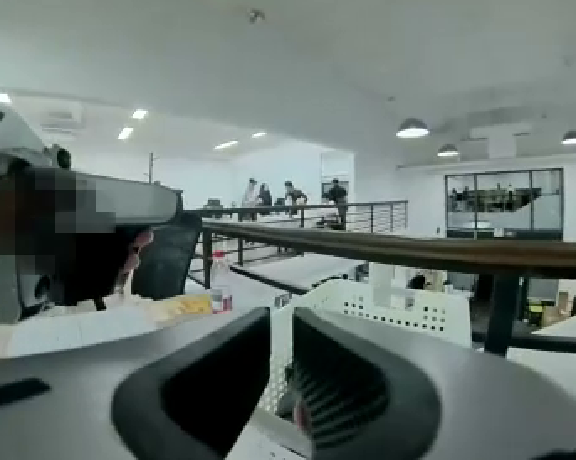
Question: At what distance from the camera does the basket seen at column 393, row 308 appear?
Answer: 0.46 meters.

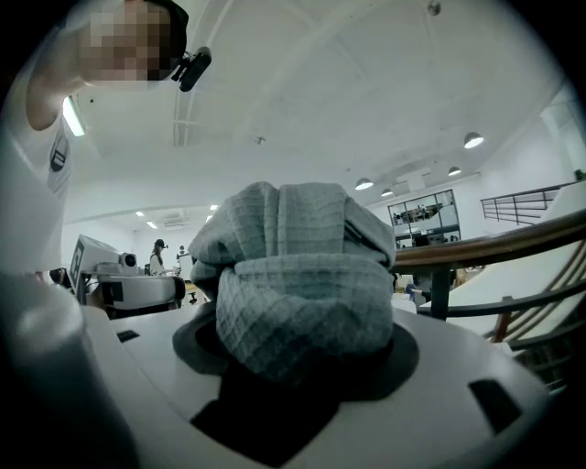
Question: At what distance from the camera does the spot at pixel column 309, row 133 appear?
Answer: 2.76 meters.

